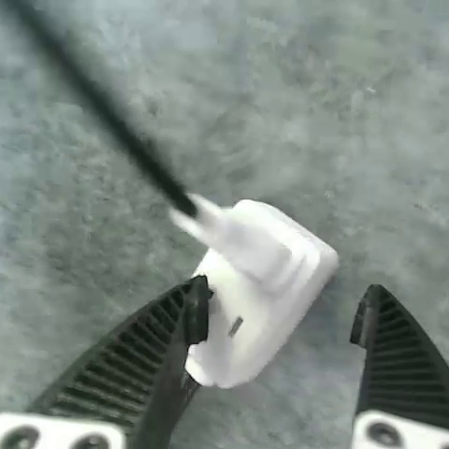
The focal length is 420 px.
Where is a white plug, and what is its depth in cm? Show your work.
Pixel: (266, 267)
Edge pixels: (251, 200), (266, 363)
Apparent span = √((266 - 251)² + (363 - 200)²) = 164 px
Actual span ≈ 4.8 cm
Distance = focal length · actual span / apparent span = 420 · 4.8 / 164 = 12.3 cm
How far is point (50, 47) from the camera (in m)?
0.135
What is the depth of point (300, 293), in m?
0.119
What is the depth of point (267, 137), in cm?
13.2
